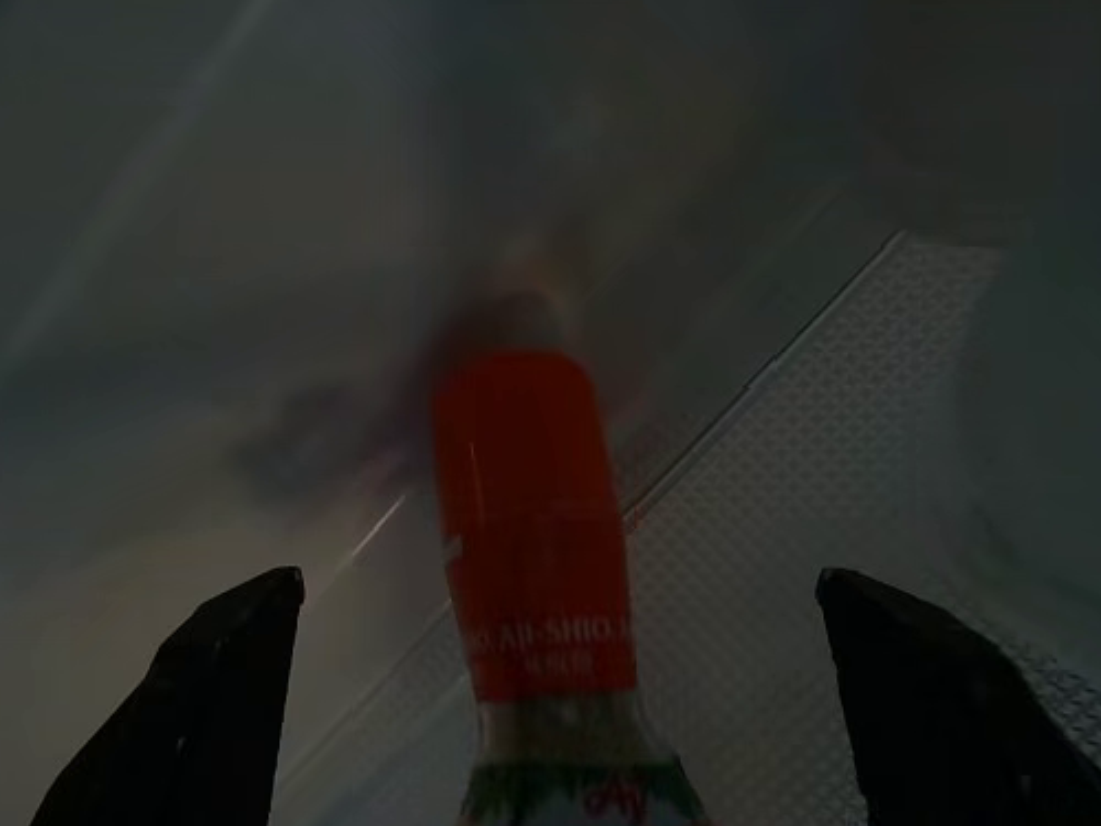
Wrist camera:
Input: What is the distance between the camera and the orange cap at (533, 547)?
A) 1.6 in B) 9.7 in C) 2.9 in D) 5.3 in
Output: D
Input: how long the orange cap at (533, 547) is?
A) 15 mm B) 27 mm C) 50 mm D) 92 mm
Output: C
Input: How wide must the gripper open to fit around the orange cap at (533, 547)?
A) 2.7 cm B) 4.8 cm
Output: A
